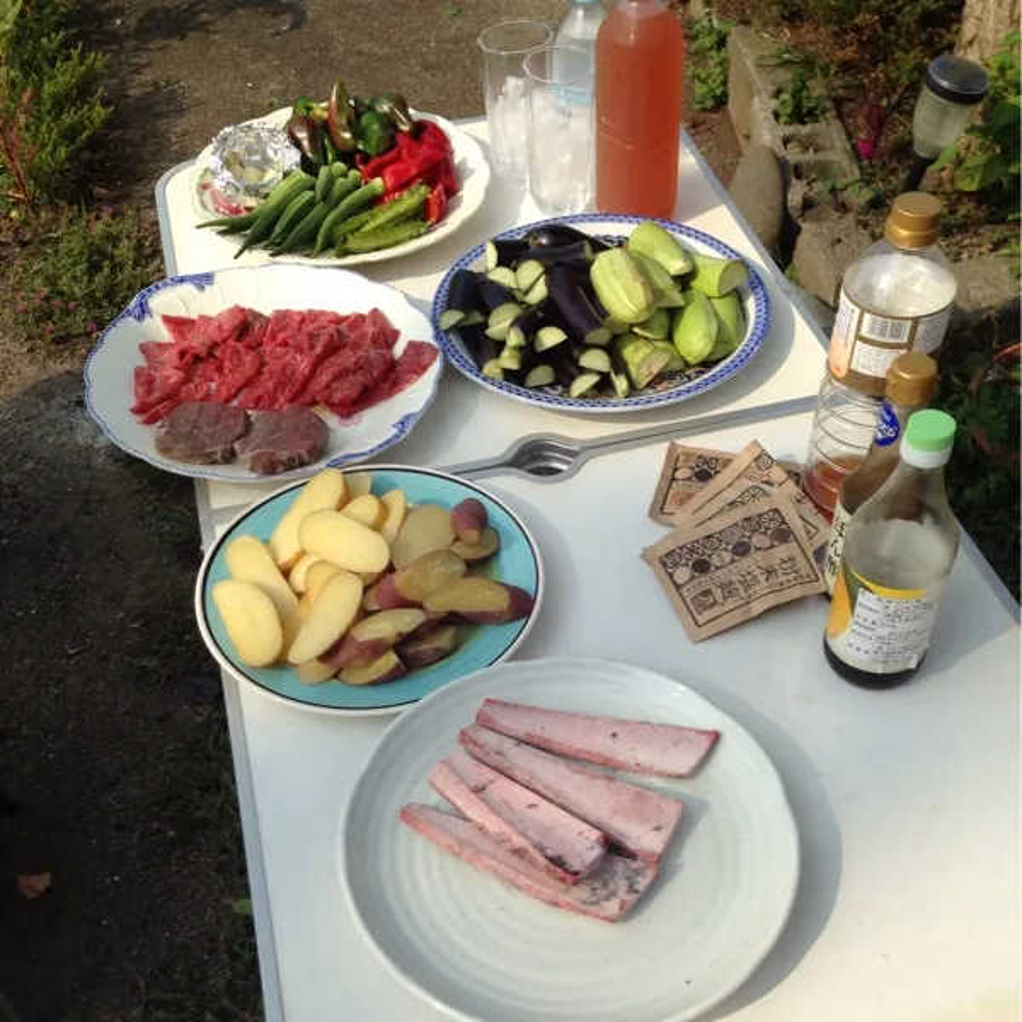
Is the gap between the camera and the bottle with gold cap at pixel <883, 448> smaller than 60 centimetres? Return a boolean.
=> false
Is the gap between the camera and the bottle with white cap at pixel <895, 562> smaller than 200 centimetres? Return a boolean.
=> true
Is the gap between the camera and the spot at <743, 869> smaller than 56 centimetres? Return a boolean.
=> false
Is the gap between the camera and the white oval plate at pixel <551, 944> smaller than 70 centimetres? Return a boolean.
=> false
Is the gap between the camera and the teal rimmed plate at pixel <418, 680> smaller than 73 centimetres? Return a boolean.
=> false
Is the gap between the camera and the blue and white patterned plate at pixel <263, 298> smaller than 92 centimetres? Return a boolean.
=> false
